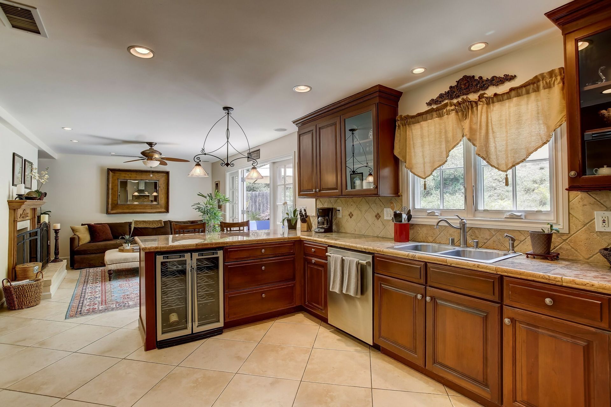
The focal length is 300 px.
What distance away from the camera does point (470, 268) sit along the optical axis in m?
1.90

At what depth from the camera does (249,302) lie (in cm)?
310

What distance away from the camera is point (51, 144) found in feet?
18.6

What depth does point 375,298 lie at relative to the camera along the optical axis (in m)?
2.54

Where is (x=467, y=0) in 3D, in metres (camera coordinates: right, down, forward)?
(0.91, -1.14, 1.70)

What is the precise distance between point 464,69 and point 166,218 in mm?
7369

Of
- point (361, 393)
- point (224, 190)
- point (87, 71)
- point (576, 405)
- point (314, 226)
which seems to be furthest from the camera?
point (224, 190)

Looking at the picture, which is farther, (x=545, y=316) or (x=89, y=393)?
(x=89, y=393)

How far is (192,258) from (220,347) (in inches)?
32.5

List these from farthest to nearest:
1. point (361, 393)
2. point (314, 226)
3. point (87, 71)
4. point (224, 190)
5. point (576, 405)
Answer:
1. point (224, 190)
2. point (314, 226)
3. point (87, 71)
4. point (361, 393)
5. point (576, 405)

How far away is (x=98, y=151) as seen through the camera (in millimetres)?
6367

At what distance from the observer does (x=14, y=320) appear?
3.29 m

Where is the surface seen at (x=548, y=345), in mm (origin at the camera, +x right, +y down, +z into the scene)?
(1257, 735, 1572)

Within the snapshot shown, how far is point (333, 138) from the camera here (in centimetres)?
342

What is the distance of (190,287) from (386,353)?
5.93 feet

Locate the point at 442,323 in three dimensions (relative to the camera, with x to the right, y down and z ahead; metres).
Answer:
(0.93, 0.81, 2.05)

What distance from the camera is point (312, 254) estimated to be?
3.25 meters

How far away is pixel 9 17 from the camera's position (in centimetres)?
180

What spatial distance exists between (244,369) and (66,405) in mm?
1112

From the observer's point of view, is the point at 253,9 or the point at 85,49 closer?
the point at 253,9

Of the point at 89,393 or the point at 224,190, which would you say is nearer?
the point at 89,393

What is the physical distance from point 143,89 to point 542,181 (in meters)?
3.54

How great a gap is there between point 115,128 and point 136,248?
80.1 inches
